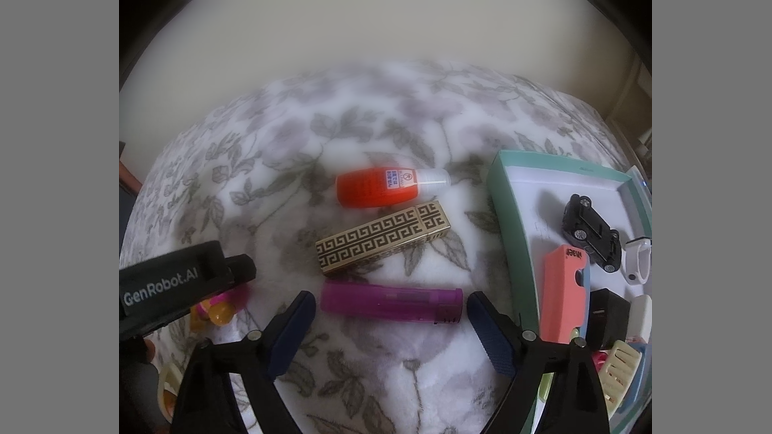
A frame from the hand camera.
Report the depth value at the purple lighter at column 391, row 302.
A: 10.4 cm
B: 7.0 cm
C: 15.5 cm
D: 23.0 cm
A
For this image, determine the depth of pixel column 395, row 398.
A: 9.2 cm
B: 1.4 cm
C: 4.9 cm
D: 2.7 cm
A
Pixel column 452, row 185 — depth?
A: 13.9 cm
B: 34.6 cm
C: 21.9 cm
A
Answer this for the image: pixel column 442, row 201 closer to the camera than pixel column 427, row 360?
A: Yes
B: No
B
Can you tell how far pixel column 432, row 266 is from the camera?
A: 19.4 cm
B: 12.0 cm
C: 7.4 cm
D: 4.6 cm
B
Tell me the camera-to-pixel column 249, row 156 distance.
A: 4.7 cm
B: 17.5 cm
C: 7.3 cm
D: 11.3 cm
B
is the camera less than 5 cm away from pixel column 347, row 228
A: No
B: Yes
A
